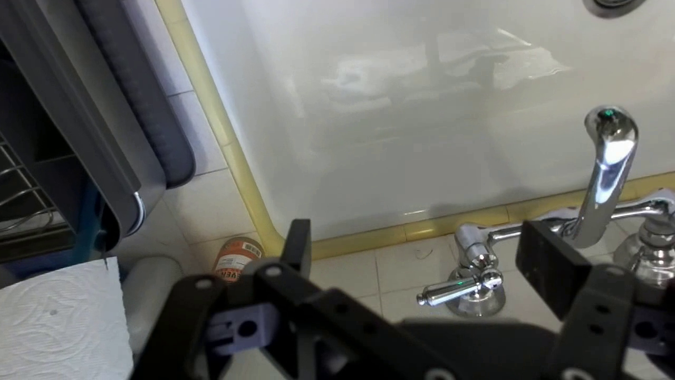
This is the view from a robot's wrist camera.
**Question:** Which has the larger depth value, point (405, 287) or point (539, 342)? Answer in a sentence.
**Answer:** Point (405, 287) is more distant.

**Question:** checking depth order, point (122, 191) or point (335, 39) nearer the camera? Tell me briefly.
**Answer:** Point (122, 191), I think.

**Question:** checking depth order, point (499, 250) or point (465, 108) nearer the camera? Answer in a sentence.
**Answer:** Point (499, 250) is closest.

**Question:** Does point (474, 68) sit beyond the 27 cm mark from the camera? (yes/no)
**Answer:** Yes

